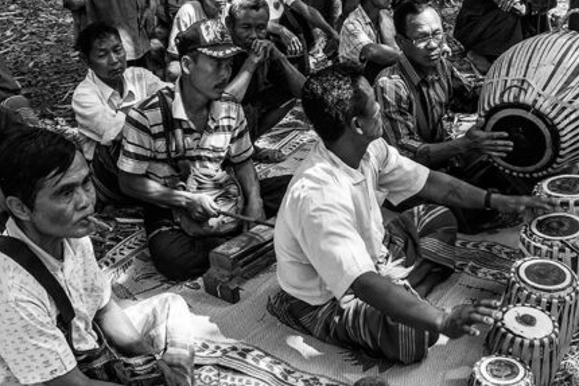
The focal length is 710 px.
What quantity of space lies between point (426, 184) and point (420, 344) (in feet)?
2.86

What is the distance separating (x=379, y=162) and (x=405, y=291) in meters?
0.81

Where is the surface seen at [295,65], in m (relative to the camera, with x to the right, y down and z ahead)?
(0.06, -1.09, 6.02)

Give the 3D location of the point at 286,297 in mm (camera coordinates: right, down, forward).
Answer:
(-11, 490, 3322)

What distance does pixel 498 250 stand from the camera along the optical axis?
3.93 metres

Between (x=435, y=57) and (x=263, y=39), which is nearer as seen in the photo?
(x=435, y=57)

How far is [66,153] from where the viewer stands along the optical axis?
235 cm

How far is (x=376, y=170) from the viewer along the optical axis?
331cm

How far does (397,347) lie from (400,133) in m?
1.50

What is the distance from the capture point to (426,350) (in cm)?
304

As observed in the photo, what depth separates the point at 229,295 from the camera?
3643 millimetres

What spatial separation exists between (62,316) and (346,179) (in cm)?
121

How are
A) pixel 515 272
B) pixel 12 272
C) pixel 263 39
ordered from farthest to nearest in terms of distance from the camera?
pixel 263 39 > pixel 515 272 > pixel 12 272

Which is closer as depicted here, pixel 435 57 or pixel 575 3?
pixel 435 57

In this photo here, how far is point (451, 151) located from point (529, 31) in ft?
9.56

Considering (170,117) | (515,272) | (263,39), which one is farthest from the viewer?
(263,39)

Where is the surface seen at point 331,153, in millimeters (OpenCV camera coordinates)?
(181, -164, 2962)

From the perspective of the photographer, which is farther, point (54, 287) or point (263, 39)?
point (263, 39)

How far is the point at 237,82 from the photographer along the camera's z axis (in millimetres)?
4733

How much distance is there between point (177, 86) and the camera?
387 cm

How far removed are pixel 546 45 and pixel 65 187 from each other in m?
2.61

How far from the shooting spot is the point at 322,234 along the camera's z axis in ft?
9.10

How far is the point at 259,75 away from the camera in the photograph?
5.30m
